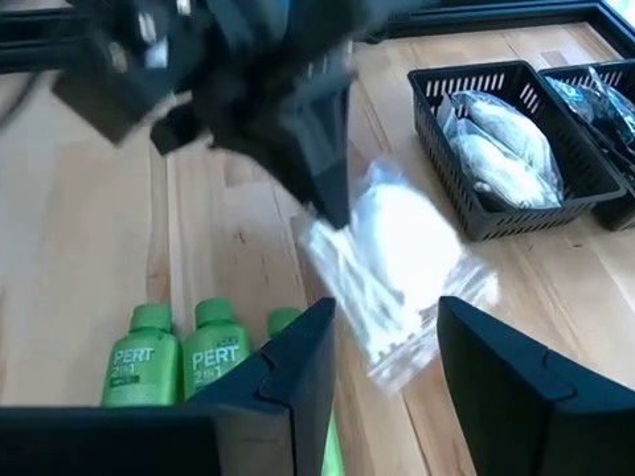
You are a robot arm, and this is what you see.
Before grasping the green bottle at (143, 365), what lateral and vertical alignment move is needed?
a. 5.0 inches to the left, 3.6 inches up
b. 5.0 inches to the right, 3.6 inches down
c. 5.0 inches to the right, 3.6 inches up
d. 5.0 inches to the left, 3.6 inches down
d

you're the gripper. is the white packet at (359, 259) less than 2 inches from your fingertips?
a. No
b. Yes
a

Estimate how much forward motion is left before the fingertips draw level with the green bottle at (143, 365).
a. 7.5 inches
b. 14.8 inches
c. 3.8 inches
c

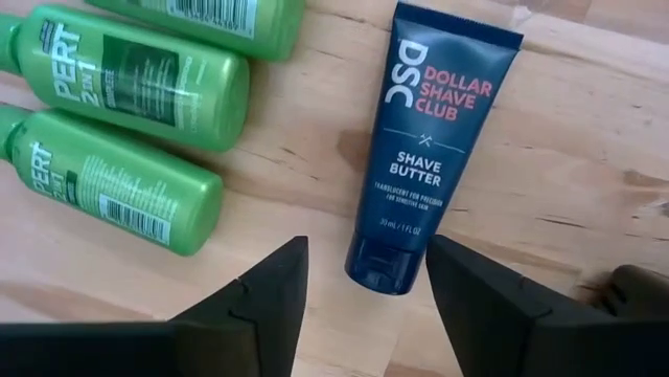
Before grasping the shave butter tube at (452, 52), what lateral and vertical alignment move is needed?
a. 1.1 inches to the left, 2.3 inches down
b. 1.1 inches to the right, 2.3 inches up
c. 1.1 inches to the left, 2.3 inches up
d. 1.1 inches to the right, 2.3 inches down
b

you're the gripper. is the green bottle at (154, 83) less than 8 inches from your fingertips?
a. Yes
b. No
a

Estimate how much forward motion is left before the fingertips draw level with the shave butter tube at (452, 52).
a. 0.7 inches
b. 0.3 inches
c. 1.1 inches
d. 0.4 inches
c

